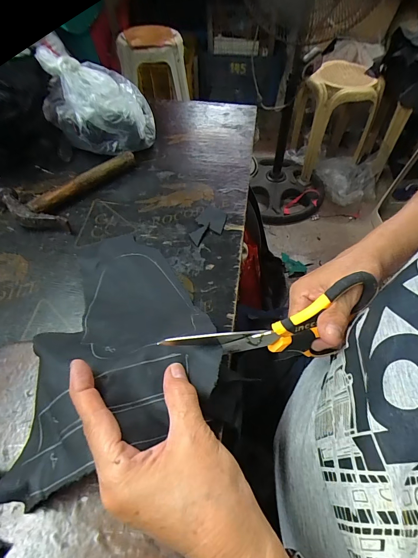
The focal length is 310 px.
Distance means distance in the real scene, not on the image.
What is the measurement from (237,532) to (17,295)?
1.032ft

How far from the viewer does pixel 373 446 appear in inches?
7.65

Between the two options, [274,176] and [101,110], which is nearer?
[101,110]

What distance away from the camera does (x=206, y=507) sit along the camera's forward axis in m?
0.165

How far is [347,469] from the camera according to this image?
0.686 feet

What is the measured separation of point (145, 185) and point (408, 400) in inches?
16.09

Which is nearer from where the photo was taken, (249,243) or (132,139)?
(132,139)

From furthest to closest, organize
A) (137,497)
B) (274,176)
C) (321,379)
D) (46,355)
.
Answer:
(274,176)
(321,379)
(46,355)
(137,497)

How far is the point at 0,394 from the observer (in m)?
0.266

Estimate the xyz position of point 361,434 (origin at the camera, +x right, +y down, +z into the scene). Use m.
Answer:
(0.098, 0.099, 0.202)

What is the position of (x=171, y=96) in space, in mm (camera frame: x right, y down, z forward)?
(-279, -1373, 2372)

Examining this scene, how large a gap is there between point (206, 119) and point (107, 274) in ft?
1.240

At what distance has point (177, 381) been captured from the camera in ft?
0.719

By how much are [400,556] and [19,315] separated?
36.2cm

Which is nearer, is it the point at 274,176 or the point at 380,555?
the point at 380,555

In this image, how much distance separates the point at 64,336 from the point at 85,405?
0.112 metres

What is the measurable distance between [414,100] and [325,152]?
484mm

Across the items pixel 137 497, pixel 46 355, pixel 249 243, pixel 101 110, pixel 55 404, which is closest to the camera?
pixel 137 497

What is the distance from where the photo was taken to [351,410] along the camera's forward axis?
0.716 ft

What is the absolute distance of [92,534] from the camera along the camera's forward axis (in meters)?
0.209

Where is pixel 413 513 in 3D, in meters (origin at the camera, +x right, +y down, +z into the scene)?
(0.104, 0.119, 0.160)

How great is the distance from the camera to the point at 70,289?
13.90 inches

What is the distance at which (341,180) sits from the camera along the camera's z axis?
1.468 m
